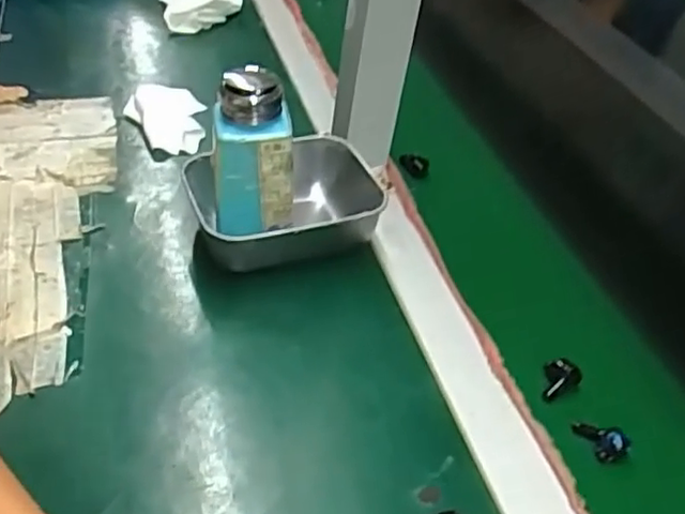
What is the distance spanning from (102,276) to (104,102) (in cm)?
24.6

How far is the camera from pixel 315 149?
552 millimetres

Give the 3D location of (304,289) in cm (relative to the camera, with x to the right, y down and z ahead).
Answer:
(-2.7, 2.3, 48.5)

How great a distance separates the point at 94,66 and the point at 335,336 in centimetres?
45.1

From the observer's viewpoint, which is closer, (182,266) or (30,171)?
(182,266)

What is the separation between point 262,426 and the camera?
0.401 m

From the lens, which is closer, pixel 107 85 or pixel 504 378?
pixel 504 378

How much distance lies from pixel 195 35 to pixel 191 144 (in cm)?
22.2

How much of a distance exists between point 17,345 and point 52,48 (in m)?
0.496

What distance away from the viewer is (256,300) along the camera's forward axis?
477mm

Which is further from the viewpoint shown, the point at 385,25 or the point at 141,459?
the point at 385,25

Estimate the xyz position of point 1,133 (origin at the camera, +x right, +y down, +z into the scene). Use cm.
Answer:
(-30.6, -11.2, 59.8)

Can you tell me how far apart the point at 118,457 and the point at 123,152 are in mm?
308

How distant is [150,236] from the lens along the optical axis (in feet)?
1.708

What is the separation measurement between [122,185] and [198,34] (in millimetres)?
298

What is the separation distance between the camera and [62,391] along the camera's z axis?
401 millimetres

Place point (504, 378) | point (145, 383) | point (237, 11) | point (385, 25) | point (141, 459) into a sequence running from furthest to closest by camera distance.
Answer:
point (237, 11) > point (385, 25) > point (504, 378) > point (145, 383) > point (141, 459)

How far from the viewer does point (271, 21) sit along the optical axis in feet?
2.926

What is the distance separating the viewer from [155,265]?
19.45 inches

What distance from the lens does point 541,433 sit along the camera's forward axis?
41.9cm

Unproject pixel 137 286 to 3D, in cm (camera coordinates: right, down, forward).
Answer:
(-14.3, 2.1, 47.4)

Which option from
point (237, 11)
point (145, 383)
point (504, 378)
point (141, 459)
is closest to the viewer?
point (141, 459)

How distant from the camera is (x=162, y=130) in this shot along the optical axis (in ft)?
2.026
